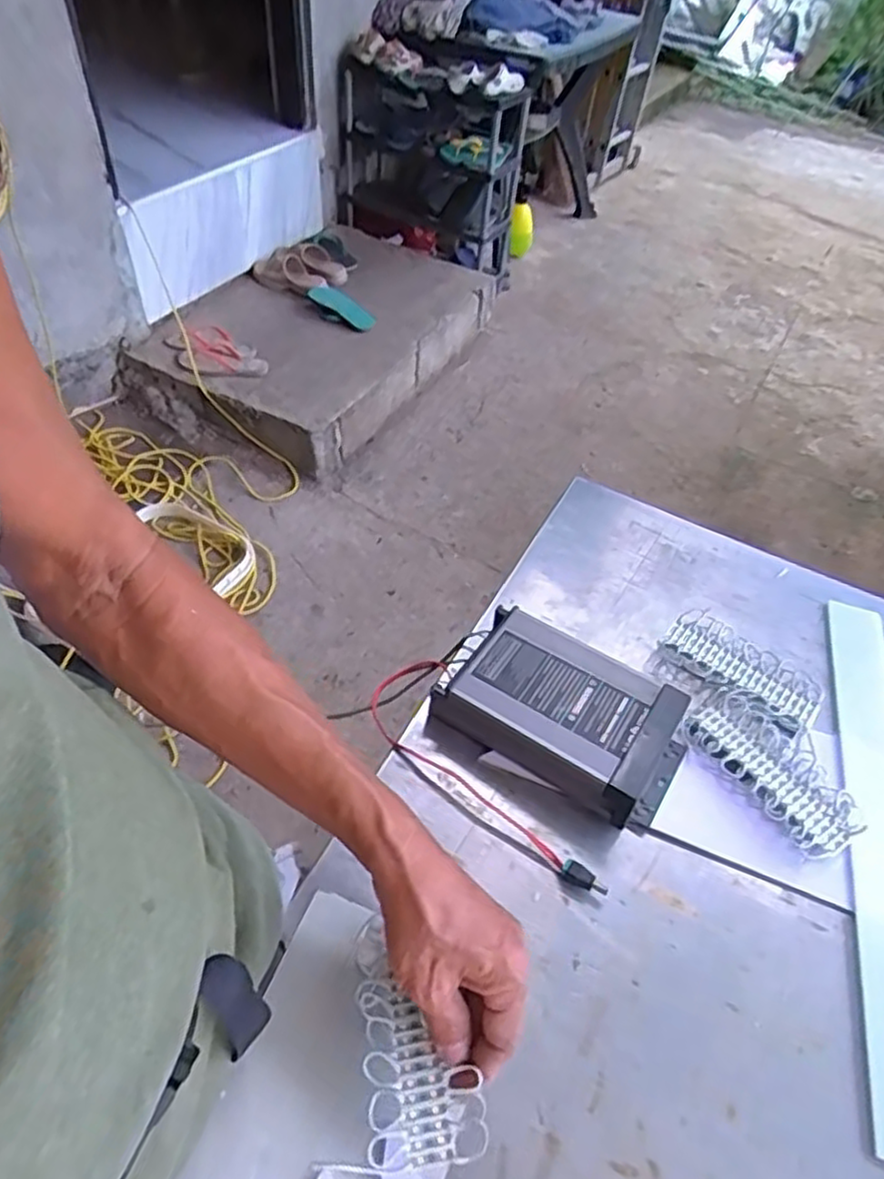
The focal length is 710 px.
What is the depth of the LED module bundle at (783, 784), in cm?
57.9
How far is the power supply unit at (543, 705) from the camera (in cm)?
58.0
